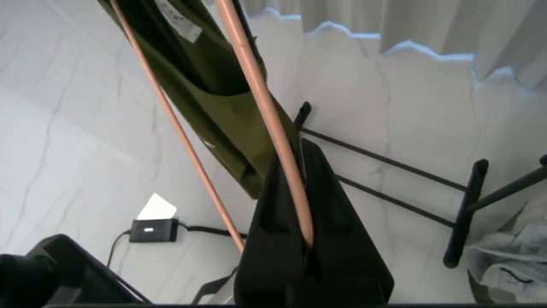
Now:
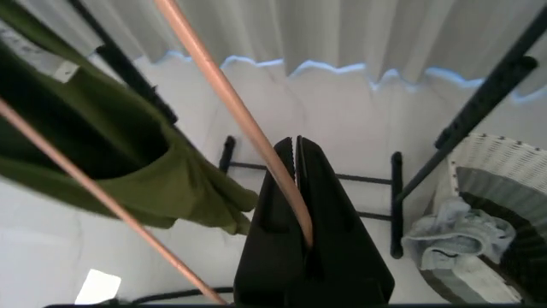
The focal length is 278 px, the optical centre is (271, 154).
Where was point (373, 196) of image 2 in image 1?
[442, 198]
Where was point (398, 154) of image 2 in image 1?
[485, 162]
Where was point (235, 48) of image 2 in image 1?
[333, 14]
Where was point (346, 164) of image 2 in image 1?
[421, 159]
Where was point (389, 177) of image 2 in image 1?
[465, 184]
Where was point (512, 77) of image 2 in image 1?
out of view
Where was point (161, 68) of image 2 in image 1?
[258, 23]
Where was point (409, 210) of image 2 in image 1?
[481, 222]
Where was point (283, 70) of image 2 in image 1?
[378, 46]
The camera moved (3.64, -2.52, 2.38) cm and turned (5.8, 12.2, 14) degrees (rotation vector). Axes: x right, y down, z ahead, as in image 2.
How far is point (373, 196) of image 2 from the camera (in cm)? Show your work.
In image 1: (442, 198)
Lens distortion: small
Corrected for the turn = (442, 198) rotated by (-5.8, -12.2, -14) degrees = (379, 189)
Parallax in y = 189 − 196 = -7 px, too small to triangulate
Estimated depth ≈ 108.5 cm
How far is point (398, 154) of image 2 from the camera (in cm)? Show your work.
In image 1: (485, 162)
Lens distortion: small
Corrected for the turn = (485, 162) rotated by (-5.8, -12.2, -14) degrees = (403, 148)
Parallax in y = 148 − 154 = -6 px, too small to triangulate
Estimated depth ≈ 110.8 cm
